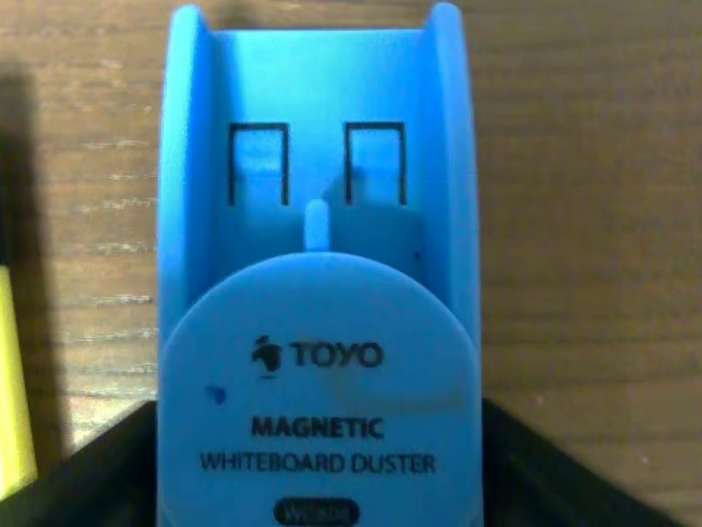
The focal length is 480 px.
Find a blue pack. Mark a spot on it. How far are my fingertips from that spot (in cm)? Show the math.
Where the fingertips would meet: at (312, 435), depth ~ 9.5 cm
Blue pack: at (319, 227), depth ~ 7.9 cm
Ahead = object depth - fingertip depth = 7.9 - 9.5 = -1.6 cm
Right of the fingertips ~ 0.1 cm
Down from the fingertips ~ -4.0 cm
Total distance = sqrt(ahead**2 + right**2 + down**2) = sqrt((-1.6)**2 + 0.1**2 + (-4.0)**2) = 4.3 cm
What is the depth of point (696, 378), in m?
0.098
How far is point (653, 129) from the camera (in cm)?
10.0
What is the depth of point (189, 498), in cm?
7.0
